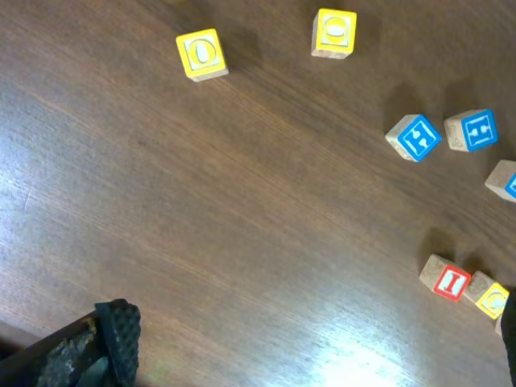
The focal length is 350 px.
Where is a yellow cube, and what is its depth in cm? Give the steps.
Pixel: (200, 52)
Edge pixels: (181, 61), (220, 49)
Size in pixels = √((220 - 181)² + (61 - 49)²) = 41 px
True size ≈ 3.1 cm
Depth = focal length · true size / size in pixels = 350 · 3.1 / 41 = 26.5 cm
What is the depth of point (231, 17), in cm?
28.9
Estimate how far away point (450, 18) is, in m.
0.31
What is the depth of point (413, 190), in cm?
34.0
